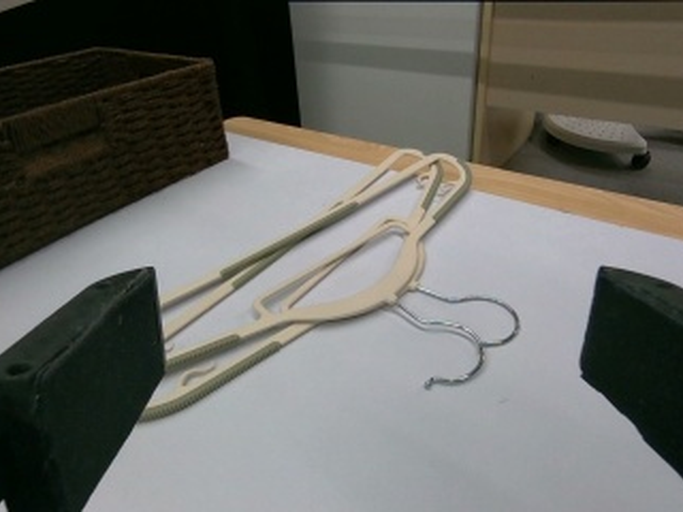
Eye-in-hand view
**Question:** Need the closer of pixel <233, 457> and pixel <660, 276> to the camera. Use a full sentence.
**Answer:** Of the two, pixel <233, 457> and pixel <660, 276>, the one nearest the camera is pixel <233, 457>.

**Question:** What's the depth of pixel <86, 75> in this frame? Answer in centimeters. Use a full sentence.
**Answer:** Pixel <86, 75> sits 64.8 cm from the camera.

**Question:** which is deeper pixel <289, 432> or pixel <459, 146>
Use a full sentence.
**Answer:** In terms of distance to the camera, between pixel <289, 432> and pixel <459, 146> the larger belongs to pixel <459, 146>.

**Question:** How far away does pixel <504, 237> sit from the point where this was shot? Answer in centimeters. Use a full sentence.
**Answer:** From where the picture was taken, pixel <504, 237> is about 39.4 cm away.

